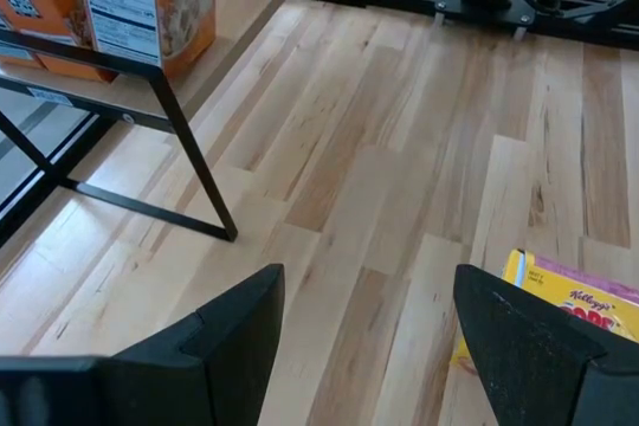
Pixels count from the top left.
[INFO] the orange box seen at (51, 19) lateral side vs the fingertips: left
[INFO] forward TCP travel left to the orange box seen at (51, 19) (cm): 13.4
[INFO] vertical error from the gripper axis to the orange box seen at (51, 19), wrist view (cm): 8.6 up
